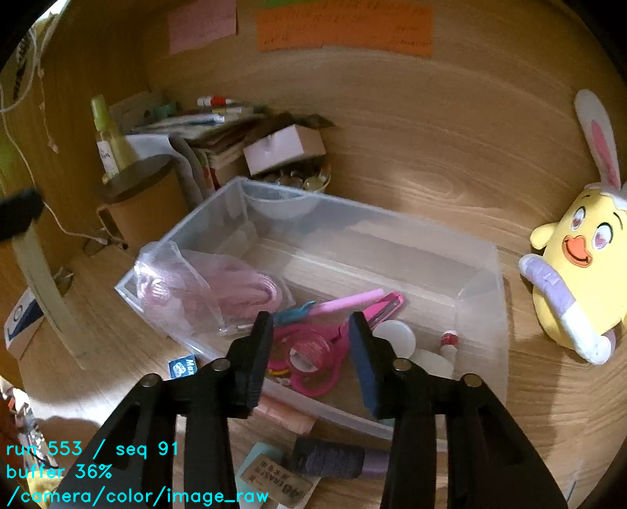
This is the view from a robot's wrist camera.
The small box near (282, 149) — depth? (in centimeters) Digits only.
23.2
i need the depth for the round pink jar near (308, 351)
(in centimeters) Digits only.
16.2
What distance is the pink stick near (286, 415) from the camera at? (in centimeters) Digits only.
13.9
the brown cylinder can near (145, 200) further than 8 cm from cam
Yes.
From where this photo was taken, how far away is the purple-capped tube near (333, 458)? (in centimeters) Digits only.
10.8
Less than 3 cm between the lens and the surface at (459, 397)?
No.
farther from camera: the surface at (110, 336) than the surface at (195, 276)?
Yes.
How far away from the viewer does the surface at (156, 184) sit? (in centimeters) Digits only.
18.6
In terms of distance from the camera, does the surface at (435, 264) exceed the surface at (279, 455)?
Yes.
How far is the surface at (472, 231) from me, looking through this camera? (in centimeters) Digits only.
26.7
